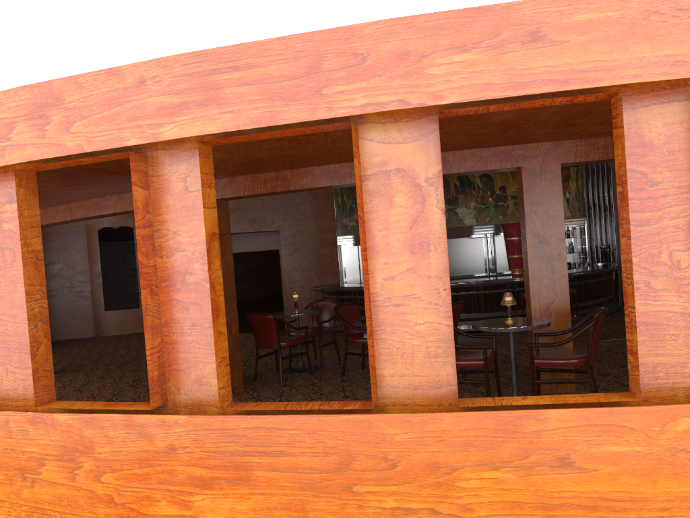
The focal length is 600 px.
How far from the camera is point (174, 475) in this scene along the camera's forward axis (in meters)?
3.24

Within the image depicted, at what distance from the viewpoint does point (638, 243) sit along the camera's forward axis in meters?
2.92

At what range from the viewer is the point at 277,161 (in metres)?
5.27

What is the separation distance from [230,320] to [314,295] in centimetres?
821

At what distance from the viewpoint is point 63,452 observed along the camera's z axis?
11.4ft

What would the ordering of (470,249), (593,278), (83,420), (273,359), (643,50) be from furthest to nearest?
(470,249) → (593,278) → (273,359) → (83,420) → (643,50)

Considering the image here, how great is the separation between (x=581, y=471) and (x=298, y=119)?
2.16 meters

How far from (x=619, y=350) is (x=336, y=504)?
526 cm

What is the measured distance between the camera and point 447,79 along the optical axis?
9.23 ft

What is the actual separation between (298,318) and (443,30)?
16.2 ft

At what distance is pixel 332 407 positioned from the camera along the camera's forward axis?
3080mm

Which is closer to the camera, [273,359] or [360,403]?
[360,403]

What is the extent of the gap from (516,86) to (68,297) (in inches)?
477

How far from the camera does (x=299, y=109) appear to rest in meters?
2.96

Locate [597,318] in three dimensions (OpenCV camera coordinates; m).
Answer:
(1.93, 0.39, 4.56)

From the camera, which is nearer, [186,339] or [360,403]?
[360,403]

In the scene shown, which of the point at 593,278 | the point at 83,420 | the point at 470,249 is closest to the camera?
the point at 83,420

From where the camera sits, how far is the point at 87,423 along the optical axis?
11.2 feet

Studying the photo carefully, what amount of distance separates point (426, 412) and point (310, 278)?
1144 centimetres

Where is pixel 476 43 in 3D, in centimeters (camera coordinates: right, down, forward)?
(61, -104, 279)

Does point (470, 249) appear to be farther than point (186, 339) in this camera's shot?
Yes

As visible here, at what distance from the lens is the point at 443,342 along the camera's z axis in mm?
3077

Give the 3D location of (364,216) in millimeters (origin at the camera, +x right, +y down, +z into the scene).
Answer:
(100, -267, 3126)
